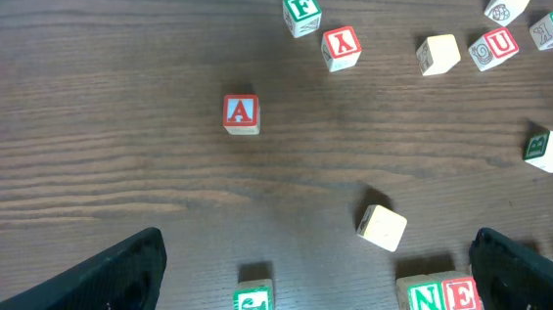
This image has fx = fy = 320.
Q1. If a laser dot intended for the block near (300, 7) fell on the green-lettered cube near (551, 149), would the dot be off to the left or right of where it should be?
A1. right

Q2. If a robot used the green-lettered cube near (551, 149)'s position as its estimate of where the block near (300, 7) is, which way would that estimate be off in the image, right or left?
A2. right

